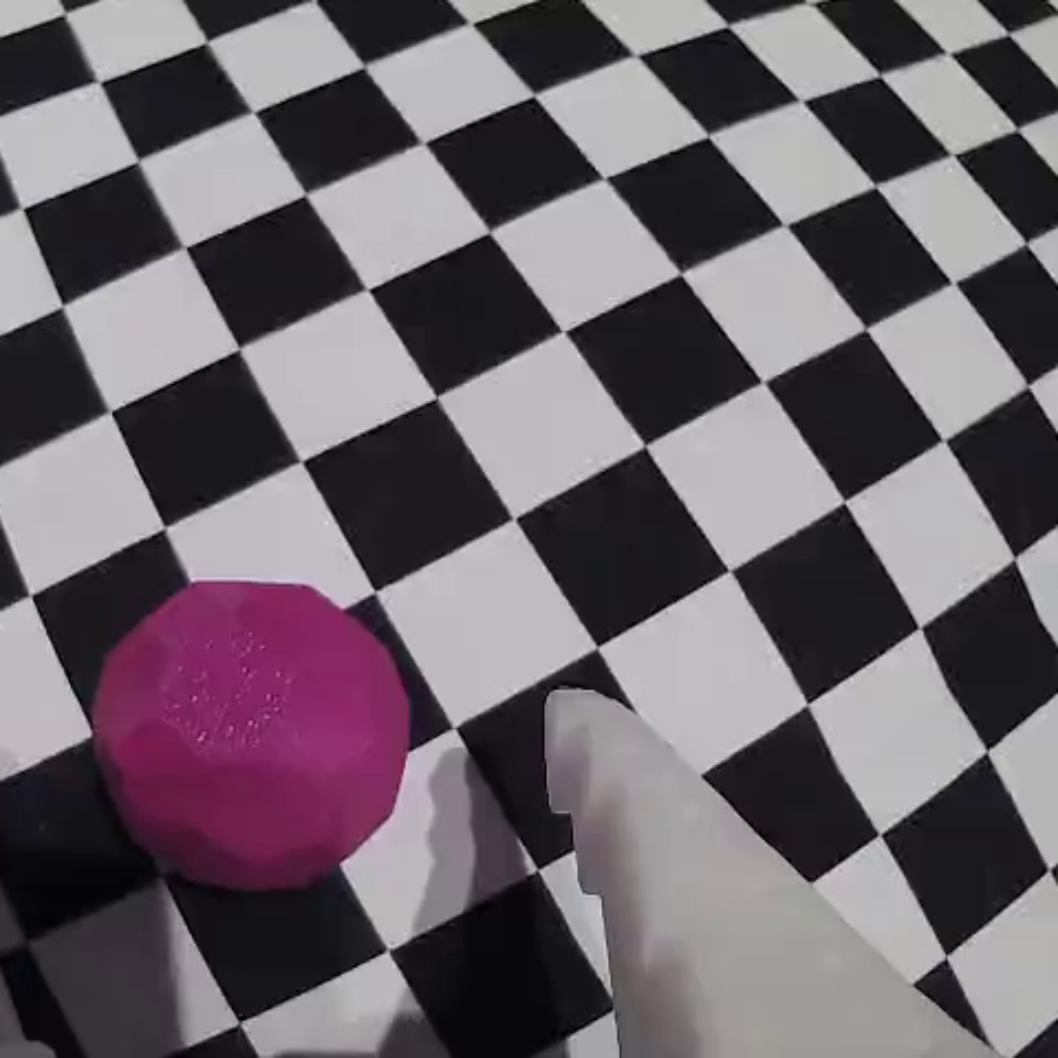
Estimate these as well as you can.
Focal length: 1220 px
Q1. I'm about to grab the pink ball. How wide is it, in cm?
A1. 3

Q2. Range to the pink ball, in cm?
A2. 11

